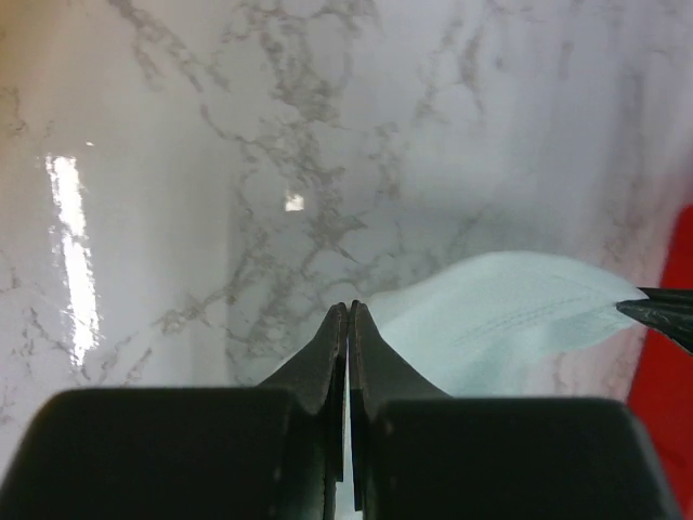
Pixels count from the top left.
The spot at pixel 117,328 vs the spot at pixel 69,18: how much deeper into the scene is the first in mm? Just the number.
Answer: 39
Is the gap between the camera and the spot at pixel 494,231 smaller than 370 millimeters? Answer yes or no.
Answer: Yes
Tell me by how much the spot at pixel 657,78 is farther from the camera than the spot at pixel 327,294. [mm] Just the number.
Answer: 57
